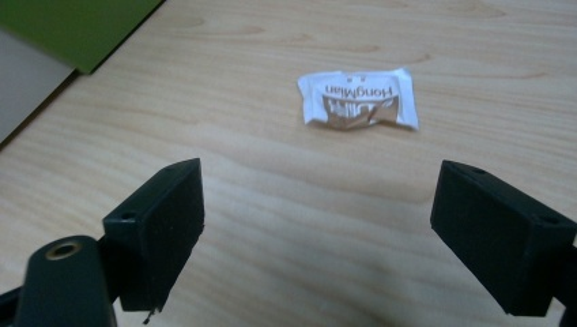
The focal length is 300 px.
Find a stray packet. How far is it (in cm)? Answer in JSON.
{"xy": [357, 98], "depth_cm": 16.4}
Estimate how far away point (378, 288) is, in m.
0.12
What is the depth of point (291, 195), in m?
0.14
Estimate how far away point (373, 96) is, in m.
0.16
